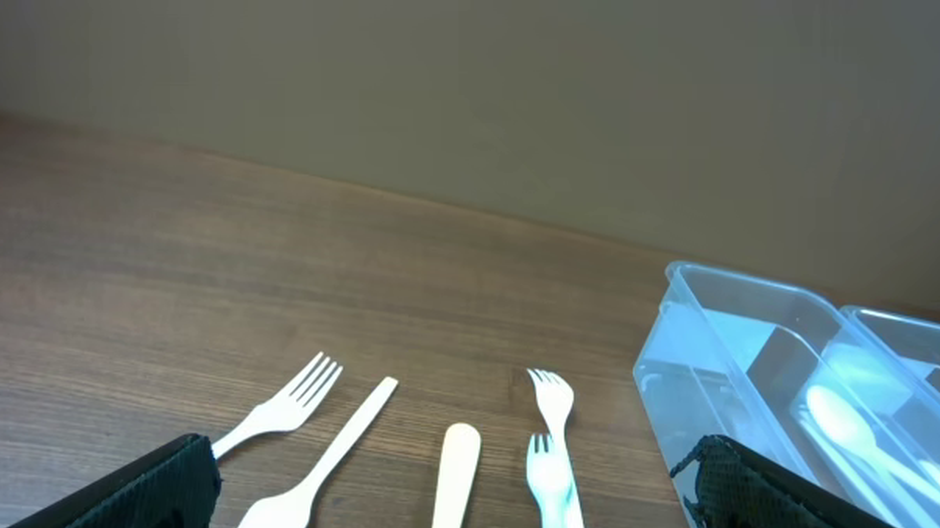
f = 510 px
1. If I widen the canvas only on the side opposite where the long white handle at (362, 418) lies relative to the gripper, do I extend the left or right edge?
right
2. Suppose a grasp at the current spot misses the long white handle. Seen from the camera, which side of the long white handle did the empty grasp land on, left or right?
right
